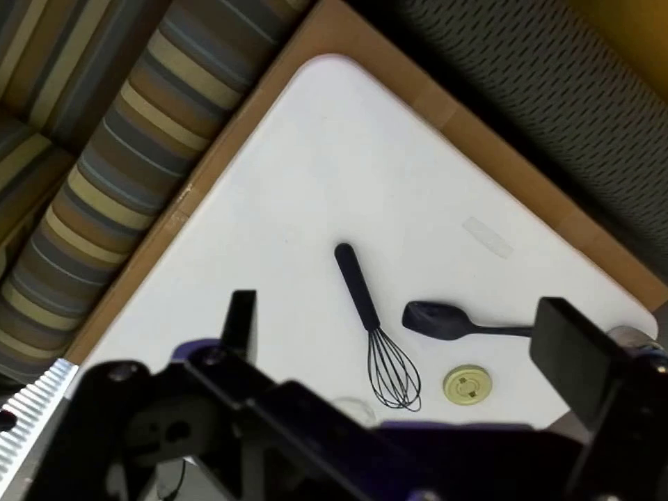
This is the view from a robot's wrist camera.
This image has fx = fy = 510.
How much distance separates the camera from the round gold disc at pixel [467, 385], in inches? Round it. 29 in
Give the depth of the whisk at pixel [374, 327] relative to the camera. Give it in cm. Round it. 67 cm
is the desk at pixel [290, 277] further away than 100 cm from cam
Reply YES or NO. NO
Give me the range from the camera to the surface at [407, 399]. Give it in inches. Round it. 29 in
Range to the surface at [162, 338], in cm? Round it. 69 cm
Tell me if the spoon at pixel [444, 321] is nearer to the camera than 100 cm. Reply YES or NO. YES
